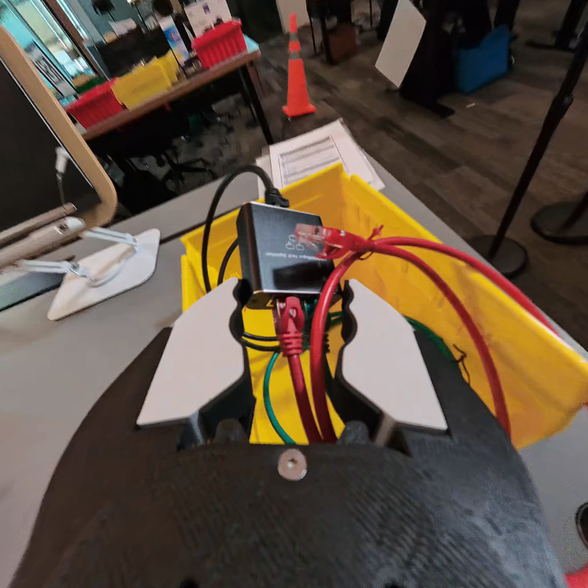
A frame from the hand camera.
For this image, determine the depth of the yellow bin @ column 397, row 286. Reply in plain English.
The depth is 25.4 centimeters.

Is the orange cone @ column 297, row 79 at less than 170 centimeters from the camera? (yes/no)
no

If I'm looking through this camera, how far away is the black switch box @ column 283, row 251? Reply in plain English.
The black switch box @ column 283, row 251 sits about 13.2 centimeters away.

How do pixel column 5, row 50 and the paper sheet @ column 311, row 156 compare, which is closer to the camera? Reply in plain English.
Pixel column 5, row 50.

